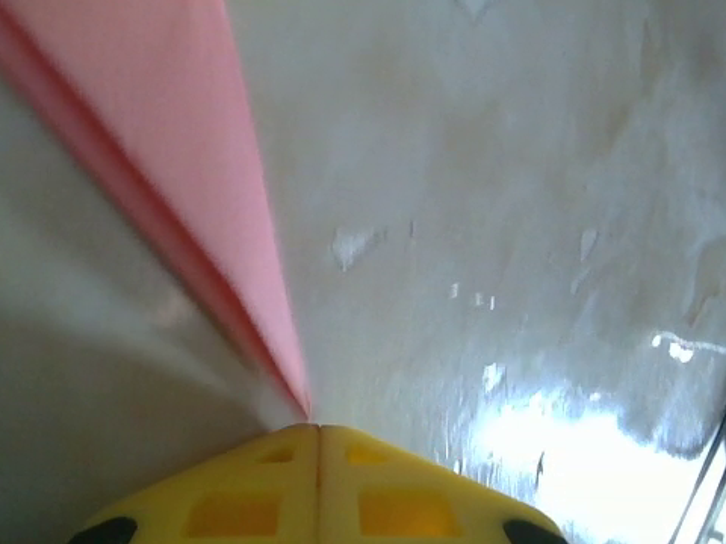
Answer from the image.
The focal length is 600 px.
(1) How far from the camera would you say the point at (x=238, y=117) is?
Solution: 7.7 cm
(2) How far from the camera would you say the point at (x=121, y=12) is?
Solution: 6.4 cm
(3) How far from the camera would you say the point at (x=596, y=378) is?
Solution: 17.0 cm
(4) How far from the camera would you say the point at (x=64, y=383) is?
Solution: 6.7 cm
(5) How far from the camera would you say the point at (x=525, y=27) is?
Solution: 12.0 cm
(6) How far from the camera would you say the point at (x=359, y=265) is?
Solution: 9.8 cm
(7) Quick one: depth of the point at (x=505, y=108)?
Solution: 12.0 cm
